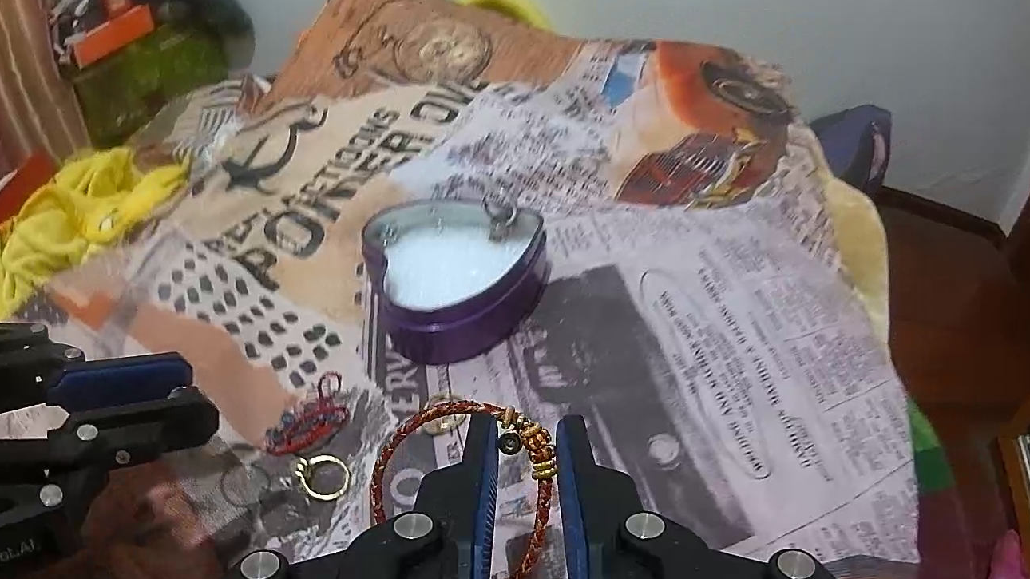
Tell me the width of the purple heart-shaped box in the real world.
Around 8.8 cm, I'd say.
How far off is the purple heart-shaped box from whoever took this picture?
That's 26.4 cm.
